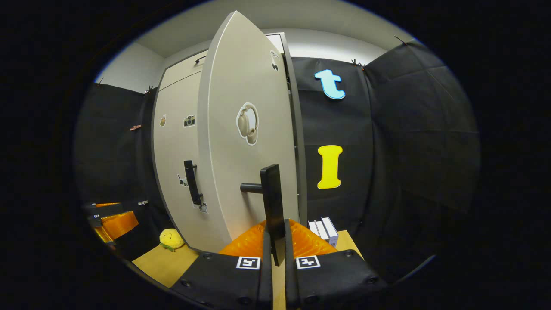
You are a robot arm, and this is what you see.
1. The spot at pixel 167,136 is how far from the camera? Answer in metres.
about 0.280 metres
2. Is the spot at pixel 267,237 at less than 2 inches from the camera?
no
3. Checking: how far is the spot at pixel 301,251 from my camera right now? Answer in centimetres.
about 7.5 centimetres
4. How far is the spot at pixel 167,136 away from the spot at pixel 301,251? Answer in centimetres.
about 39.8 centimetres
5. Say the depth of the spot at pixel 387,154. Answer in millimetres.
about 602 millimetres
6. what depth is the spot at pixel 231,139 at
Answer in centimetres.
about 11.8 centimetres
